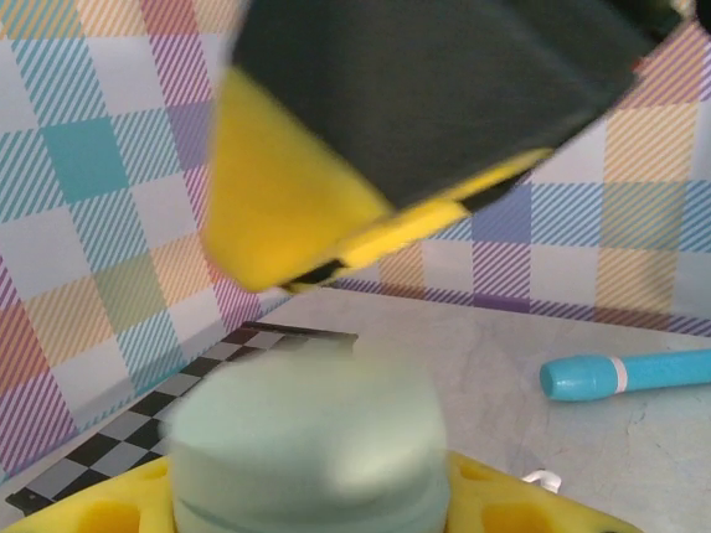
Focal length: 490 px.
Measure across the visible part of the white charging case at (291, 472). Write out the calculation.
Actual span ≈ 3.8 cm
Endpoints: (170, 472), (444, 472)
Apparent span = 444 - 170 = 274 px
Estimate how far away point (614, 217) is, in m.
0.633
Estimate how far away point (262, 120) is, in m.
0.072
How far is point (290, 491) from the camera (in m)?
0.055
